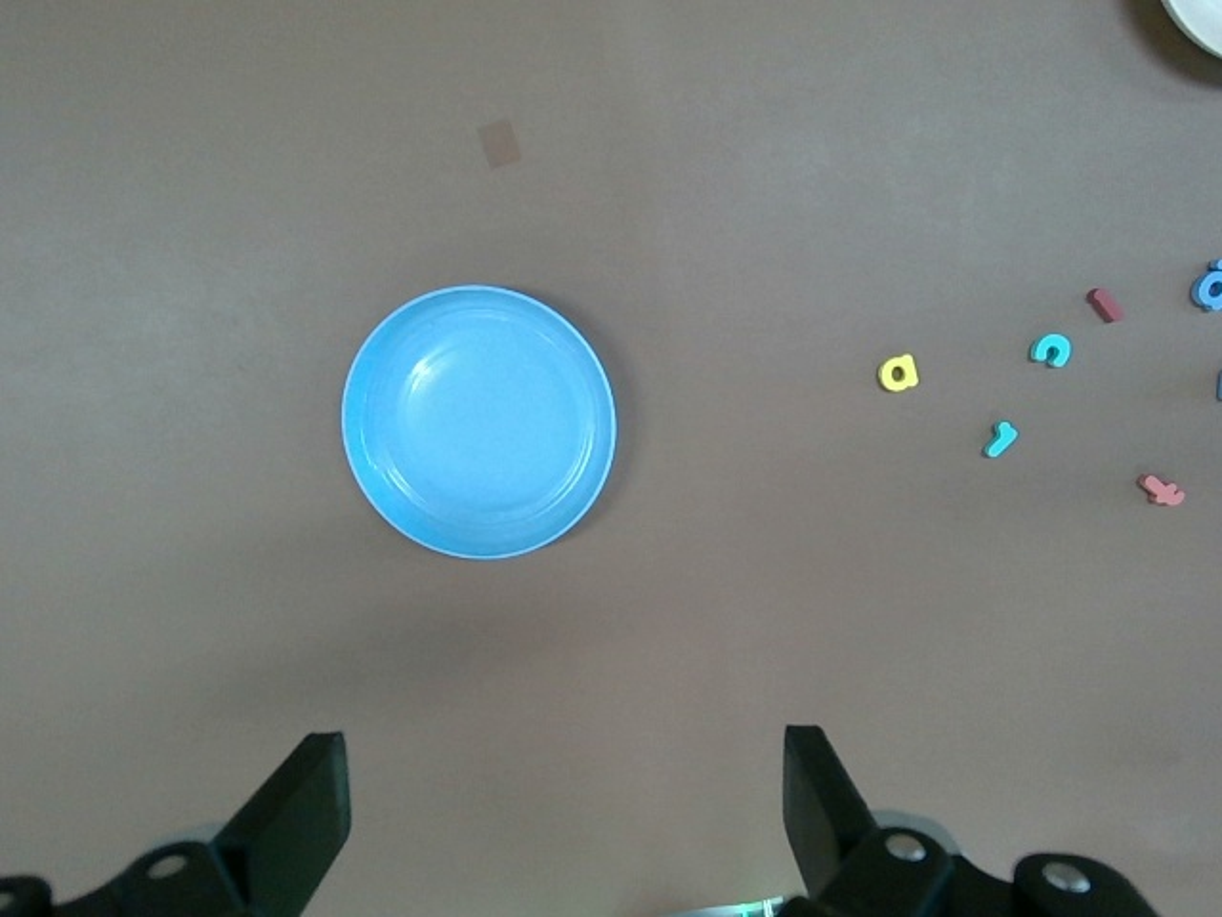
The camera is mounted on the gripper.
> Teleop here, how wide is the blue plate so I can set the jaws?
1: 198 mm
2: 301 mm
1
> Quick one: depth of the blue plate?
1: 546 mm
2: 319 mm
1
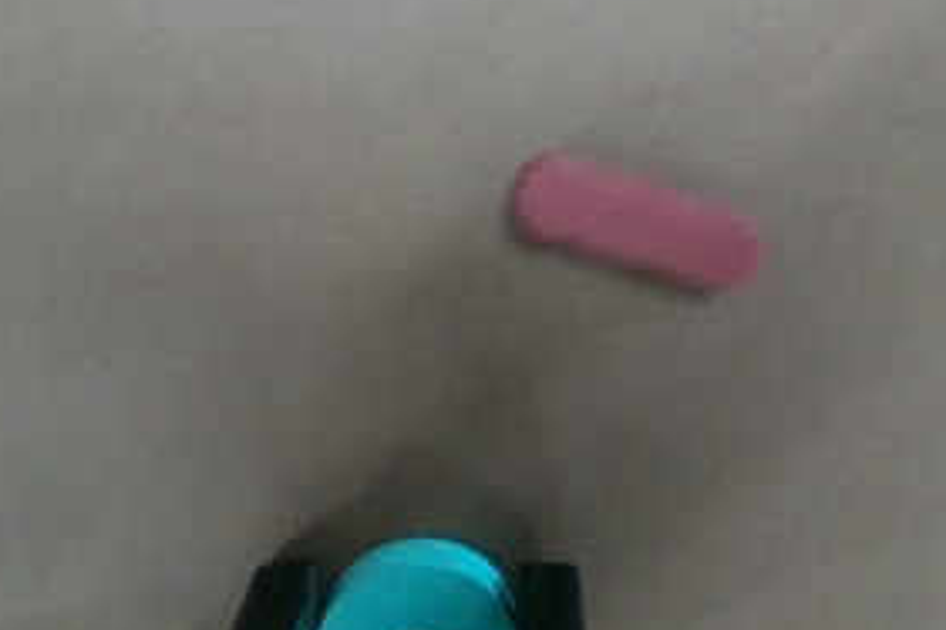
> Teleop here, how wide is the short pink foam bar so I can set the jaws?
11 mm.
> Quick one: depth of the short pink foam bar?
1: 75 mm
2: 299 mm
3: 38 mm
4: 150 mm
4
